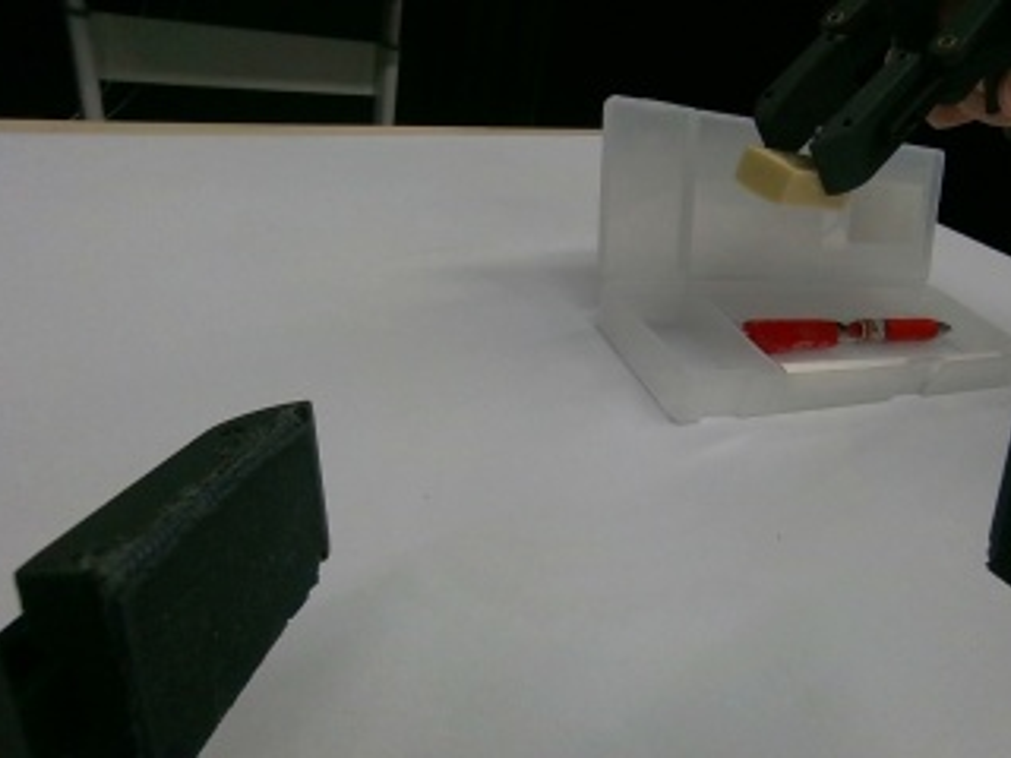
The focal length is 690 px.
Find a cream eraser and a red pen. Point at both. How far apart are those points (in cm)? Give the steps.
Cream eraser: pixel (775, 172), depth ≈ 21.1 cm
Red pen: pixel (781, 336), depth ≈ 30.5 cm
Difference in the image plane ≈ 5.2 cm
Depth difference = 30.5 - 21.1 = 9.4 cm
Distance = sqrt(difference in the image plane^2 + depth difference^2) = sqrt(5.2^2 + 9.4^2) = 10.7 cm
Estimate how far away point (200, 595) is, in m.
0.062
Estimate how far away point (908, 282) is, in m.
0.389
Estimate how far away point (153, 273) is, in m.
0.251
